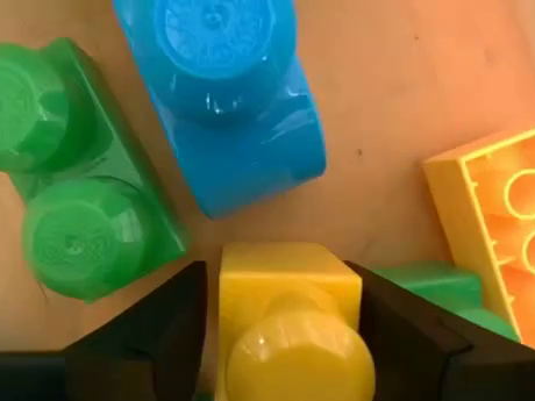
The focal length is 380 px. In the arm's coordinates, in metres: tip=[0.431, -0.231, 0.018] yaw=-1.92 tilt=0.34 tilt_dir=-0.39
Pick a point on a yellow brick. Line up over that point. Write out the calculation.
Yellow brick: pixel (290, 305)
Where the gripper would land: (270, 274)
Offset right in the picture ≈ -0.001 m
Offset up in the picture ≈ 0.002 m
Picture right, in the arm's axes = (cos(yaw), sin(yaw)) = (cos(-1.92), sin(-1.92)) = (-0.342, -0.940)
Picture up, in the arm's axes = (-sin(yaw), cos(yaw)) = (0.940, -0.342)
Move = offset right × picture right + offset up × picture up = -0.001 × (-0.342, -0.940) + 0.002 × (0.940, -0.342) = (0.002, 0.000) m
New position = tip + move = (0.431, -0.231) + (0.002, 0.000) = (0.433, -0.231) m
Distance to move = √(0.002² + 0.000²) = 0.002 m
Already lined up (within 0.02 m)? 0.002 < 0.02, so yes
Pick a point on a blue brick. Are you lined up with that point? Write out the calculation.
Blue brick: pixel (227, 99)
Where the gripper would land: (270, 274)
Offset right in the picture ≈ -0.013 m
Offset up in the picture ≈ 0.038 m
Picture right, in the arm's axes = (cos(yaw), sin(yaw)) = (cos(-1.92), sin(-1.92)) = (-0.342, -0.940)
Picture up, in the arm's axes = (-sin(yaw), cos(yaw)) = (0.940, -0.342)
Move = offset right × picture right + offset up × picture up = -0.013 × (-0.342, -0.940) + 0.038 × (0.940, -0.342) = (0.040, -0.001) m
New position = tip + move = (0.431, -0.231) + (0.040, -0.001) = (0.471, -0.232) m
Distance to move = √(0.040² + (-0.001)²) = 0.040 m
Lined up (within 0.02 m)? 0.040 ≥ 0.02, so no
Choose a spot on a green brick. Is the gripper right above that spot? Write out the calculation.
Green brick: pixel (59, 185)
Where the gripper would land: (270, 274)
Offset right in the picture ≈ -0.048 m
Offset up in the picture ≈ 0.025 m
Picture right, in the arm's axes = (cos(yaw), sin(yaw)) = (cos(-1.92), sin(-1.92)) = (-0.342, -0.940)
Picture up, in the arm's axes = (-sin(yaw), cos(yaw)) = (0.940, -0.342)
Move = offset right × picture right + offset up × picture up = -0.048 × (-0.342, -0.940) + 0.025 × (0.940, -0.342) = (0.040, 0.037) m
New position = tip + move = (0.431, -0.231) + (0.040, 0.037) = (0.471, -0.194) m
Distance to move = √(0.040² + 0.037²) = 0.054 m
Lined up (within 0.02 m)? 0.054 ≥ 0.02, so no
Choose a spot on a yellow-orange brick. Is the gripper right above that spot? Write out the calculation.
Yellow-orange brick: pixel (523, 221)
Where the gripper would land: (270, 274)
Offset right in the picture ≈ 0.065 m
Offset up in the picture ≈ 0.016 m
Picture right, in the arm's axes = (cos(yaw), sin(yaw)) = (cos(-1.92), sin(-1.92)) = (-0.342, -0.940)
Picture up, in the arm's axes = (-sin(yaw), cos(yaw)) = (0.940, -0.342)
Move = offset right × picture right + offset up × picture up = 0.065 × (-0.342, -0.940) + 0.016 × (0.940, -0.342) = (-0.007, -0.067) m
New position = tip + move = (0.431, -0.231) + (-0.007, -0.067) = (0.424, -0.298) m
Distance to move = √((-0.007)² + (-0.067)²) = 0.067 m
Lined up (within 0.02 m)? 0.067 ≥ 0.02, so no
